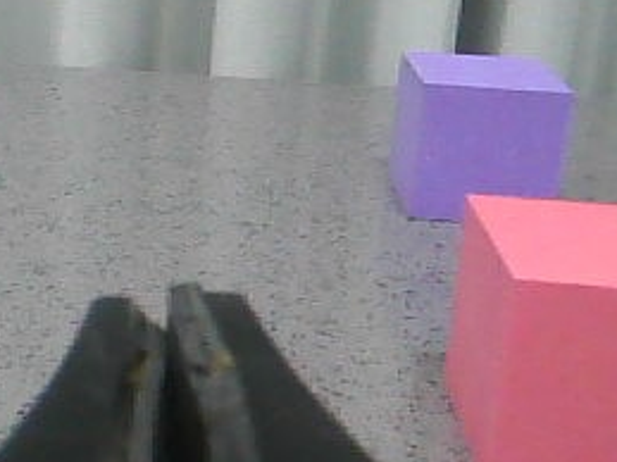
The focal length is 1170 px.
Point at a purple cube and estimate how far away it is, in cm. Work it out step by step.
Location: (484, 122)
Opposite edges: (395, 131), (566, 145)
Size in the image = √((566 − 395)² + (145 − 131)²) = 172 px
Real size ≈ 7.0 cm
Depth = focal length × real size / size in the image = 1170 × 7.0 / 172 = 47.6 cm
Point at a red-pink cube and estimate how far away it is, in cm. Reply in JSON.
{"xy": [601, 327], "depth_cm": 28.8}
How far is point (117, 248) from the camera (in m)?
0.443
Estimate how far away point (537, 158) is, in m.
0.482
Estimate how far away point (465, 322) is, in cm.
33.4
